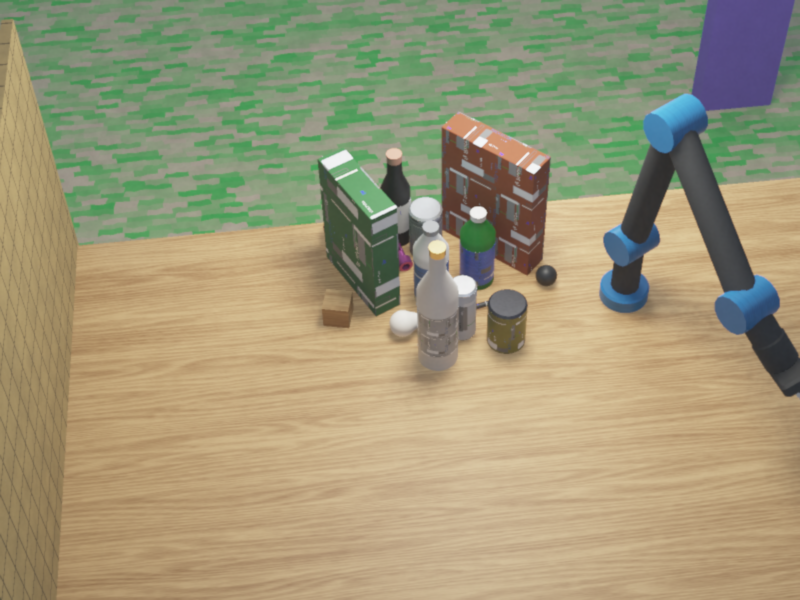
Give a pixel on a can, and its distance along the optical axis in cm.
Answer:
(506, 321), 256.6 cm

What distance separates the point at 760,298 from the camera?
2278 millimetres

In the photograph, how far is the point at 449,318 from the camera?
251.5 centimetres

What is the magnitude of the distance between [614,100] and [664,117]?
7.382 ft

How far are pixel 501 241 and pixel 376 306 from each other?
284mm

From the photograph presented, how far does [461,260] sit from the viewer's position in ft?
8.89

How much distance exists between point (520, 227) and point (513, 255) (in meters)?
0.09

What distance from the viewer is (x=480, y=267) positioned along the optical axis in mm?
2697

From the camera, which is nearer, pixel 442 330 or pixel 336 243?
pixel 442 330

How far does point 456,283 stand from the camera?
251.4 cm

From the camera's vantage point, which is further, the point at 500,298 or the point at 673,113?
the point at 500,298

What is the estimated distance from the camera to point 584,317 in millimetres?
2697

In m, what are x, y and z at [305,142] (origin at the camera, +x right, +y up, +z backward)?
(-0.297, 0.496, -4.398)

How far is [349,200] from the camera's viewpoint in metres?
2.56

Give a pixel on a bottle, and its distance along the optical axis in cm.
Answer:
(477, 249), 265.8 cm

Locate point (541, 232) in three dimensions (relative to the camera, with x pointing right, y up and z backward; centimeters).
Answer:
(27.6, 13.1, -272.2)

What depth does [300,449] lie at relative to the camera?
2513 millimetres

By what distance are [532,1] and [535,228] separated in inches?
91.95
